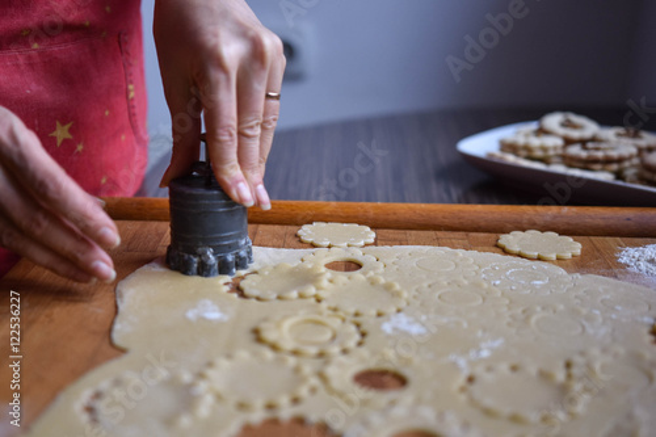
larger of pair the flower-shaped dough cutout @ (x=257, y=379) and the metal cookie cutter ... metal cookie cutter
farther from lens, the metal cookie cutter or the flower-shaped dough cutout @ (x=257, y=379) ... metal cookie cutter
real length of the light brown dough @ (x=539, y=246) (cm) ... 4.8
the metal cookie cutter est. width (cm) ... 4.1
